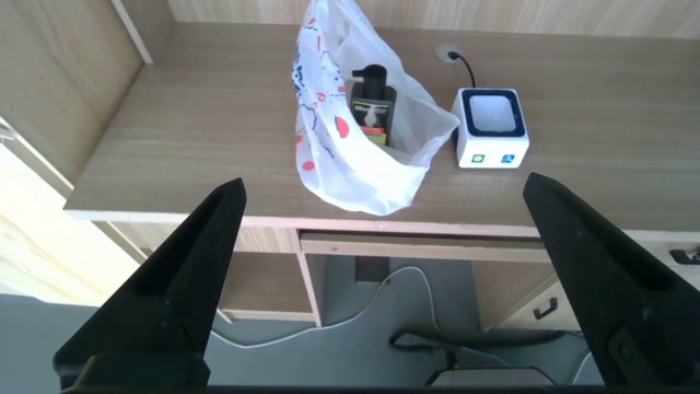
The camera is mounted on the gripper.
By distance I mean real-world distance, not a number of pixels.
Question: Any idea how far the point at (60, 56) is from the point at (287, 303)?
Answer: 0.751 m.

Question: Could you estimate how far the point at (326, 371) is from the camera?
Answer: 1.033 m.

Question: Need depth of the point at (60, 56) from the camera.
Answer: 0.516 m.

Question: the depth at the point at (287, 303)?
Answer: 1.033 m.

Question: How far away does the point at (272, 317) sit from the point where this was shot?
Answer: 1.094 m.

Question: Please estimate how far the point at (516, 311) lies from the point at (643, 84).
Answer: 0.537 m.

